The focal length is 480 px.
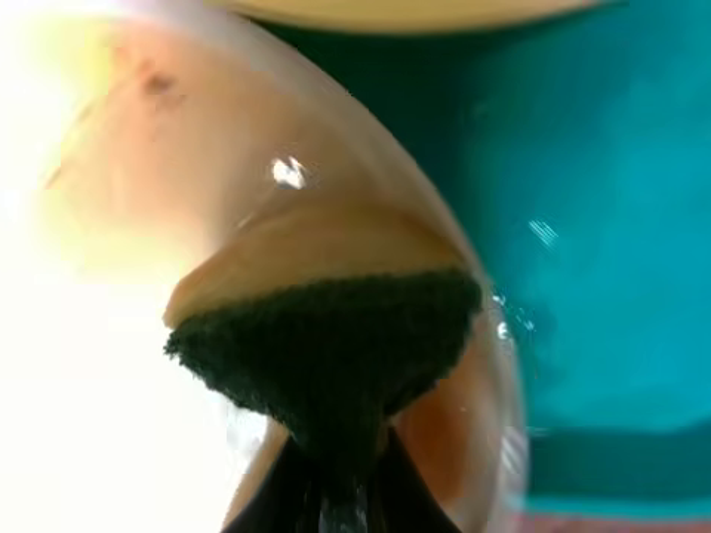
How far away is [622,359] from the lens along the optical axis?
0.381 feet

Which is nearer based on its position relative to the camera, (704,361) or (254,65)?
(254,65)

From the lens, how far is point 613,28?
0.086 meters

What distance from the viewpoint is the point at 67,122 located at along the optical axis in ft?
0.320

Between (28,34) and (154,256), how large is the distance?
50mm

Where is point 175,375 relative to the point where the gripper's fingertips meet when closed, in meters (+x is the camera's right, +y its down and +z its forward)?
(-0.042, -0.007, 0.025)

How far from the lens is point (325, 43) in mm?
91

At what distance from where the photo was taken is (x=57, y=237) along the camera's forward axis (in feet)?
0.355

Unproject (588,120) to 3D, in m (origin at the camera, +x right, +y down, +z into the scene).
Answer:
(0.045, -0.028, 0.093)

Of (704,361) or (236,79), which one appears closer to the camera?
(236,79)

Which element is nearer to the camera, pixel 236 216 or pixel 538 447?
pixel 236 216

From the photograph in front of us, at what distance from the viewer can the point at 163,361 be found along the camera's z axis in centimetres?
11.8

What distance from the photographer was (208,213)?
0.325 ft

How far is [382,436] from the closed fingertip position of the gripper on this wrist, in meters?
0.024

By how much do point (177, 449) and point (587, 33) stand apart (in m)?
0.134

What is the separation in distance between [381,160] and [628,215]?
53mm

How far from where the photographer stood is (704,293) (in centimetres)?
10.7

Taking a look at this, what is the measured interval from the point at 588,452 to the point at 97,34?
0.489 ft

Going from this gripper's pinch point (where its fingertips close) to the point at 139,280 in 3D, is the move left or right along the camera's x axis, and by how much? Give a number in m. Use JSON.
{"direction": "left", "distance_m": 0.047}

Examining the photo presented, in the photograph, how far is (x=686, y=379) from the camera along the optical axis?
4.59 inches

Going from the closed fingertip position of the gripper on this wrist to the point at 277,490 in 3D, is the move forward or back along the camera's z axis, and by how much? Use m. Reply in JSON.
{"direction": "back", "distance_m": 0.031}

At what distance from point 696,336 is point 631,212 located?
0.036 metres

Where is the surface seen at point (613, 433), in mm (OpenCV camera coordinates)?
(67, 43, 126)

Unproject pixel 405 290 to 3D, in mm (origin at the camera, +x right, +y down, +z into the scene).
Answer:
(7, 3, 69)

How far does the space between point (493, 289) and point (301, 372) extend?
59 mm
